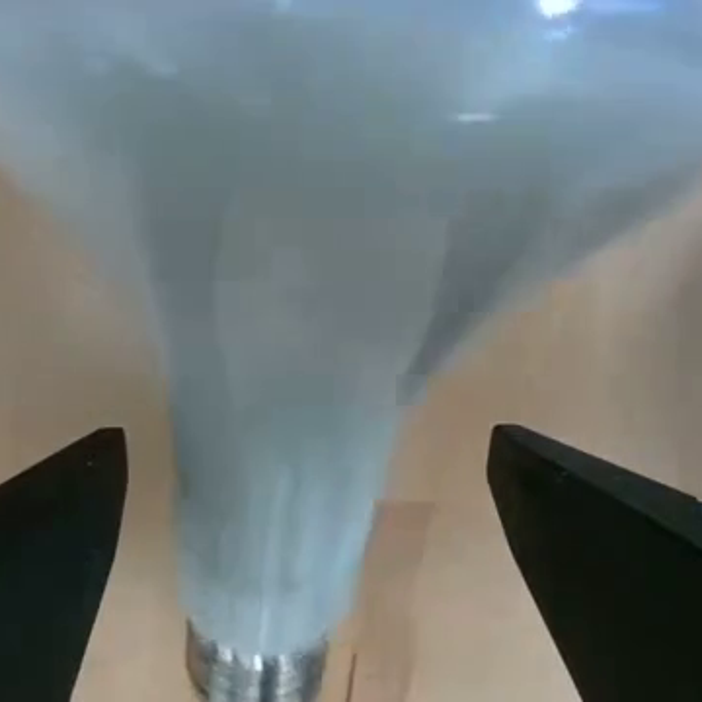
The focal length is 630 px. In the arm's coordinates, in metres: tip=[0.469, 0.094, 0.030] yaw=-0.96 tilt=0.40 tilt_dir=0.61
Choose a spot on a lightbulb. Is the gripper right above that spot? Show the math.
Lightbulb: pixel (330, 164)
Where the gripper would land: (319, 444)
Gap right in the picture: about 0.002 m
Gap up in the picture: about 0.059 m
Picture right, in the arm's axes = (cos(yaw), sin(yaw)) = (cos(-0.96), sin(-0.96)) = (0.574, -0.819)
Picture up, in the arm's axes = (-sin(yaw), cos(yaw)) = (0.819, 0.574)
Move = gap right * picture right + gap up * picture up = 0.002 * (0.574, -0.819) + 0.059 * (0.819, 0.574) = (0.049, 0.032) m
New position = tip + move = (0.469, 0.094) + (0.049, 0.032) = (0.518, 0.126) m
Distance to move = sqrt(0.049^2 + 0.032^2) = 0.059 m
Lined up (within 0.02 m)? 0.059 >= 0.02, so no
